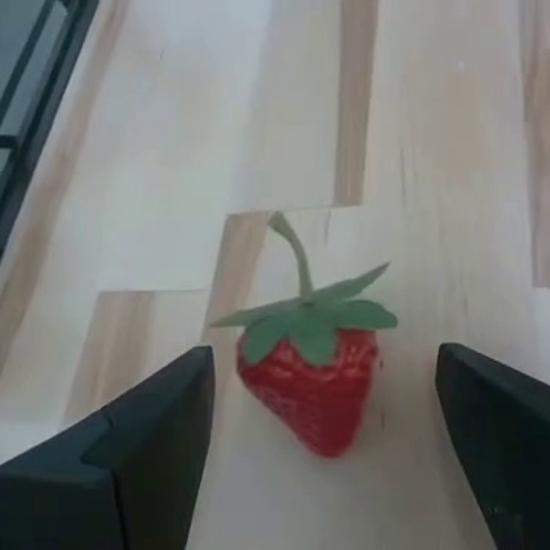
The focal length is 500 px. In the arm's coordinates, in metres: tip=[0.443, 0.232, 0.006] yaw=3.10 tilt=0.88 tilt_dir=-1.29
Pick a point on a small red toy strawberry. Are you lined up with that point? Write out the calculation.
Small red toy strawberry: at (309, 379)
Spot straight below the gripper: (328, 362)
Gap right in the image ~ 0.001 m
Gap up in the image ~ -0.008 m
Image right, in the arm's axes = (cos(yaw), sin(yaw)) = (cos(3.10), sin(3.10)) = (-0.999, 0.042)
Image up, in the arm's axes = (-sin(yaw), cos(yaw)) = (-0.042, -0.999)
Move = gap right * image right + gap up * image up = 0.001 * (-0.999, 0.042) + (-0.008) * (-0.042, -0.999) = (-0.001, 0.008) m
Goal = tip + move = (0.443, 0.232) + (-0.001, 0.008) = (0.442, 0.240) m
Length of the move = sqrt((-0.001)**2 + 0.008**2) = 0.008 m
Lined up (within 0.02 m)? 0.008 < 0.02, so yes
